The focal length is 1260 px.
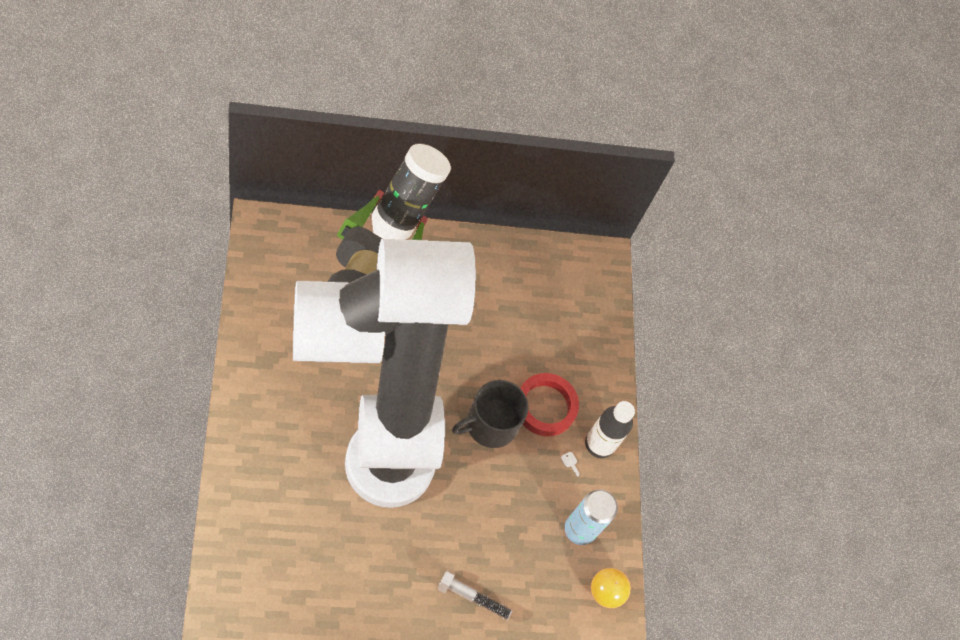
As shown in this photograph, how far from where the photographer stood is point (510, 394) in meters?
2.060

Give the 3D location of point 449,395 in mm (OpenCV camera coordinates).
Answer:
(-50, 125, 2089)

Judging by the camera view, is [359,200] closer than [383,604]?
No

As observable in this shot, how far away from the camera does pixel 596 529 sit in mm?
1933

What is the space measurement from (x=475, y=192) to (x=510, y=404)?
37.7 centimetres

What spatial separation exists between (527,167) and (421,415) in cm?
52.2

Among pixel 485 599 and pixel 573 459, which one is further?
pixel 573 459

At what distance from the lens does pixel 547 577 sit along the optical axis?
198.7 centimetres

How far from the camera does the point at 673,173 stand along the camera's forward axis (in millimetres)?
3414

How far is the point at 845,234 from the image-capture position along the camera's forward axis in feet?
11.240

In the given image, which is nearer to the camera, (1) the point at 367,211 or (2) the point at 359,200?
(1) the point at 367,211

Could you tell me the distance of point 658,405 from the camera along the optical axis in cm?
311.2

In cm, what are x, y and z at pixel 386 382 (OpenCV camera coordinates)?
(-13.1, 8.7, 176.6)

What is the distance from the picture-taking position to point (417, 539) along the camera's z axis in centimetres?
197.7

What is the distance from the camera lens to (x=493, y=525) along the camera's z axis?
2008 mm

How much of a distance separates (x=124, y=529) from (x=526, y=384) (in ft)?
3.739

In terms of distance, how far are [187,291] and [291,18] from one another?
0.864 metres
